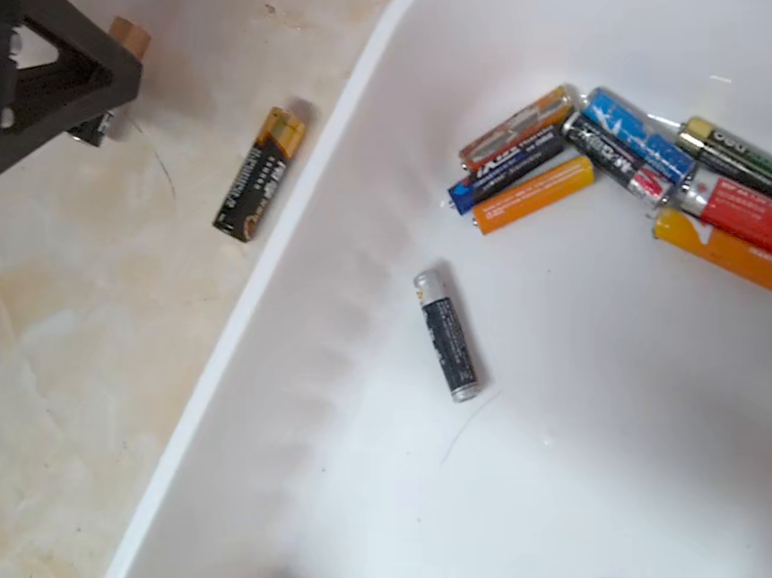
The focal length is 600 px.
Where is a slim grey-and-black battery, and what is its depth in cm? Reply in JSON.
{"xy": [429, 288], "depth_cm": 21.6}
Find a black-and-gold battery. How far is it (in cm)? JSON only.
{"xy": [274, 150], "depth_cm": 23.2}
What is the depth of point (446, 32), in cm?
19.0
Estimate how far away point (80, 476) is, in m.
0.230
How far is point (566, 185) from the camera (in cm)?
21.0
